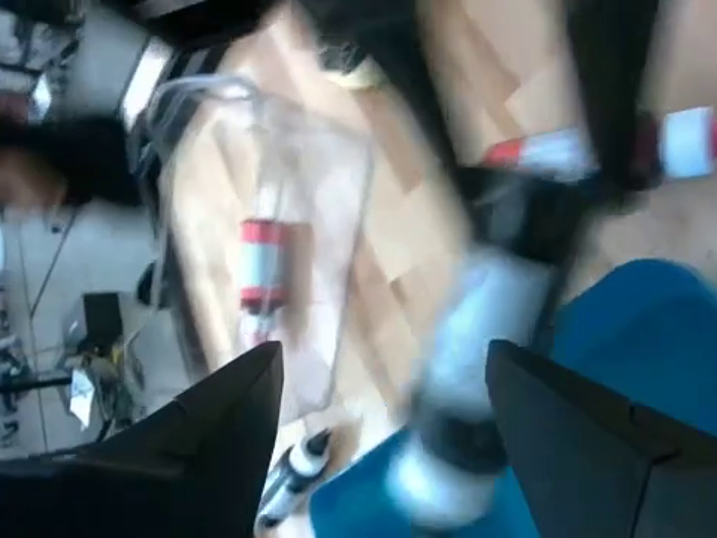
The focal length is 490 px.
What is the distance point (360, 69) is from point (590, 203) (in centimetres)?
25.5

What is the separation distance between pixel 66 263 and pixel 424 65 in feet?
15.084

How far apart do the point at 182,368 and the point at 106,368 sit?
3.155 meters

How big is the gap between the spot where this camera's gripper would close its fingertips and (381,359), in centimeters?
24.3

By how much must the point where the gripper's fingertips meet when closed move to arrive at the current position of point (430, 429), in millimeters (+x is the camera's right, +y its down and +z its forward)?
(11, 20, 11)

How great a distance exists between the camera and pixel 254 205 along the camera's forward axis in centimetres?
46.5

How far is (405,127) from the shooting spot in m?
0.334

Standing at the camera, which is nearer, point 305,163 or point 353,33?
point 353,33

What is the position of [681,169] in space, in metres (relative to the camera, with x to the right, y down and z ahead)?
(0.132, -0.041, 0.201)

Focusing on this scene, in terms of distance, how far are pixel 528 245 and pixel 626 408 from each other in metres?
0.043

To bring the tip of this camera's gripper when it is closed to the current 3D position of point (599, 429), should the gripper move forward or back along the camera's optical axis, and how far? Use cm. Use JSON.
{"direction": "back", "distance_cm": 4.2}

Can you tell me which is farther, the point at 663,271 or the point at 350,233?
the point at 350,233

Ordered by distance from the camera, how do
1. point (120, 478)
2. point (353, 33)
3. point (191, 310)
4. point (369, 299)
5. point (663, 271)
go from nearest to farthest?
point (120, 478) → point (353, 33) → point (663, 271) → point (369, 299) → point (191, 310)

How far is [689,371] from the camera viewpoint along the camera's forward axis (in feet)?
0.712

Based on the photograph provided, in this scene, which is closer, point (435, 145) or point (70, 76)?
point (435, 145)

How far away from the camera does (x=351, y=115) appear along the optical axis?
371 mm

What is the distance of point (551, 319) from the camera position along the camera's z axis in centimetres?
11.6

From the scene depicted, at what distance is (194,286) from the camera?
1.810 feet

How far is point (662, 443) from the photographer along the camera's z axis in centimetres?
6.3

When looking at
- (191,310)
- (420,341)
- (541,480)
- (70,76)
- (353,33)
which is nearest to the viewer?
(541,480)

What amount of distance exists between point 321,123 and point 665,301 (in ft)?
0.907

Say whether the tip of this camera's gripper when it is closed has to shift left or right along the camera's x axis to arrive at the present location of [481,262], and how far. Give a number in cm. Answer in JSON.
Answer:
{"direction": "right", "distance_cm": 2.2}

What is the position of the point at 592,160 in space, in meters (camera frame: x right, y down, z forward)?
(0.054, -0.025, 0.114)

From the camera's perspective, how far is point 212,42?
0.149 metres

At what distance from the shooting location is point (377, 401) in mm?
350

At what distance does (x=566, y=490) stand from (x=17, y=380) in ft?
14.517

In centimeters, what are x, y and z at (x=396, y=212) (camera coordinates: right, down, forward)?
(2.6, -3.9, 33.8)
